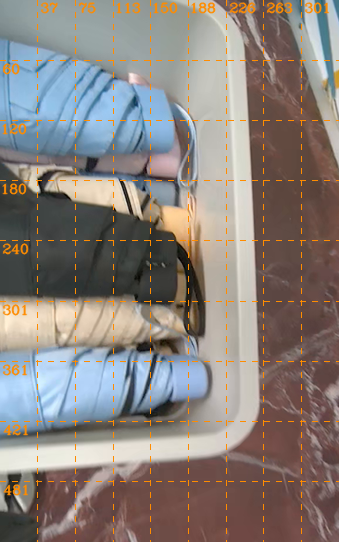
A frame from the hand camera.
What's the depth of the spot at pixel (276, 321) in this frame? 35 centimetres
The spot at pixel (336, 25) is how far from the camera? 45 centimetres
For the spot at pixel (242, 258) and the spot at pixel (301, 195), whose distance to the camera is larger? the spot at pixel (301, 195)
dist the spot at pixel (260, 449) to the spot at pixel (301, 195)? 23 centimetres
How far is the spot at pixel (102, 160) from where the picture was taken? 31 centimetres
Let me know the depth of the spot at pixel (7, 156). 30 centimetres
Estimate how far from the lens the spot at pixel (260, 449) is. 31 centimetres
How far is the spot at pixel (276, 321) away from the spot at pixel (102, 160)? 18 centimetres
